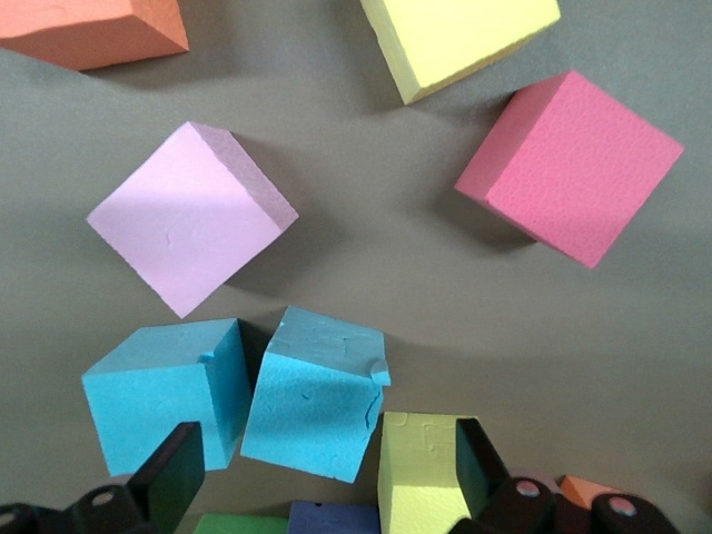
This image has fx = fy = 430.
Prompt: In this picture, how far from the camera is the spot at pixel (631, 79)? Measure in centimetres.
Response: Maybe 22.2 cm.

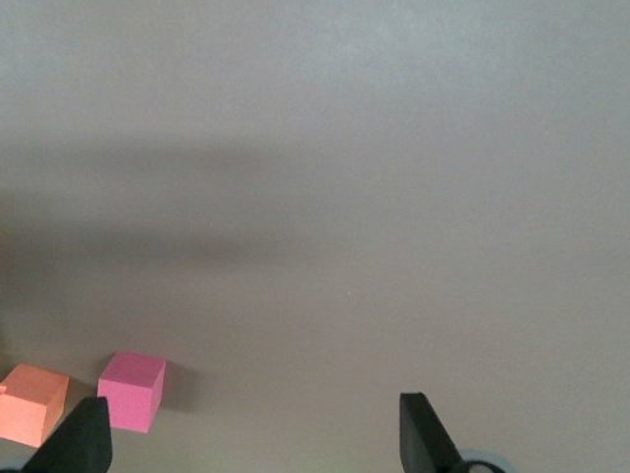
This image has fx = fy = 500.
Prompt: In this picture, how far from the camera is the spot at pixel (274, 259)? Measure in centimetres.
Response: Maybe 55.5 cm.

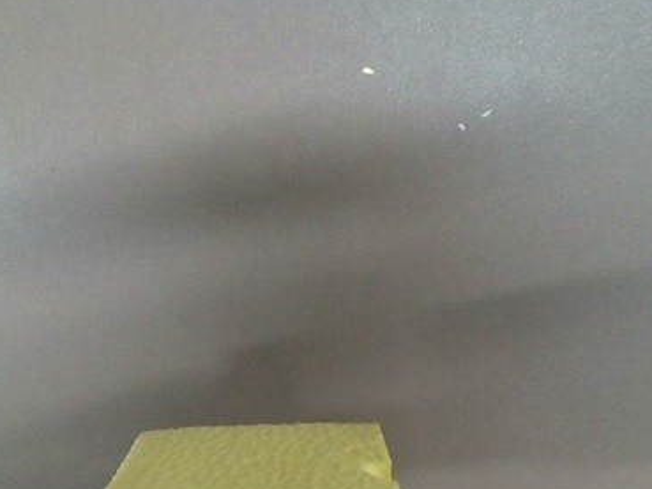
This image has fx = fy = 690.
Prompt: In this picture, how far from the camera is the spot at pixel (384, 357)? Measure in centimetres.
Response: Maybe 24.9 cm.

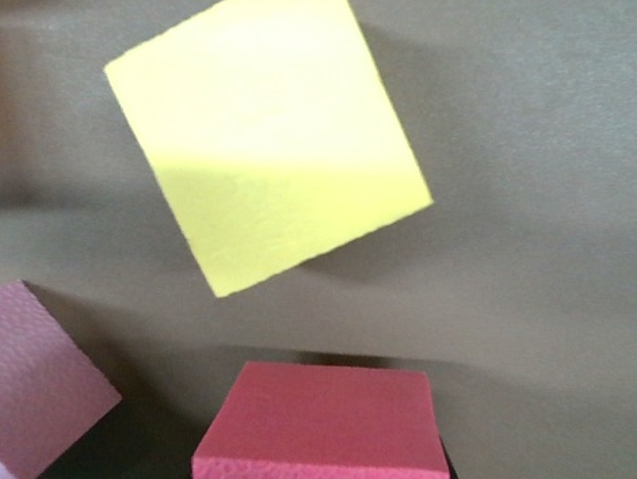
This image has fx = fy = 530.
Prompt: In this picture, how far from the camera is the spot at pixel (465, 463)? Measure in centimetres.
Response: Maybe 19.3 cm.

